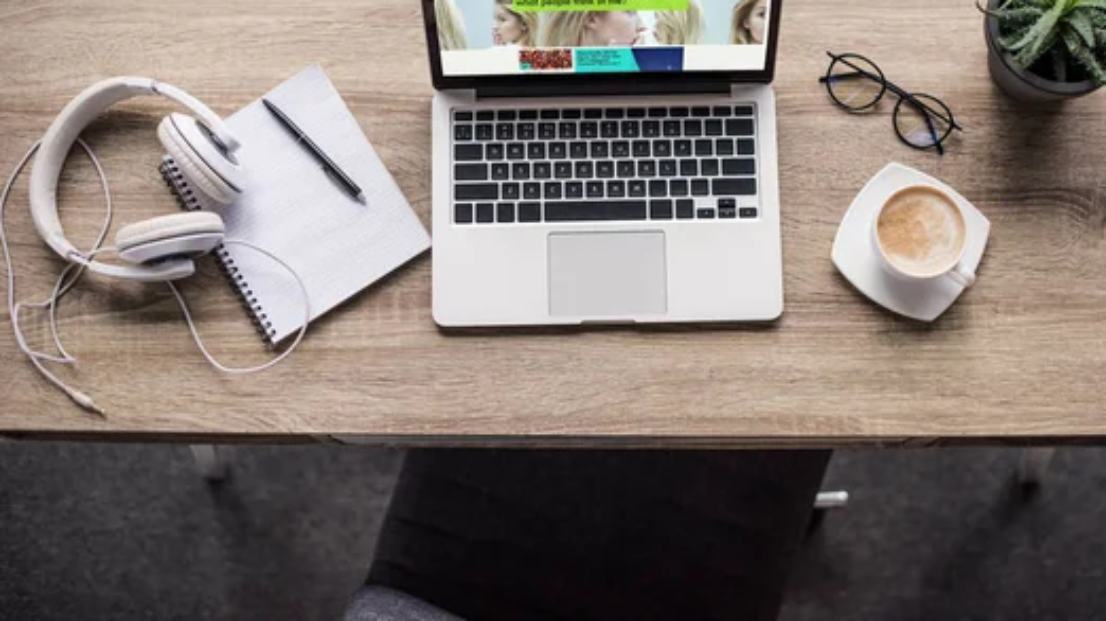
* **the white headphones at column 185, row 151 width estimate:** 0.17 m
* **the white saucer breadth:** 0.13 m
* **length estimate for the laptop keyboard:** 0.27 m
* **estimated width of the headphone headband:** 0.17 m
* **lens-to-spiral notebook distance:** 1.68 m
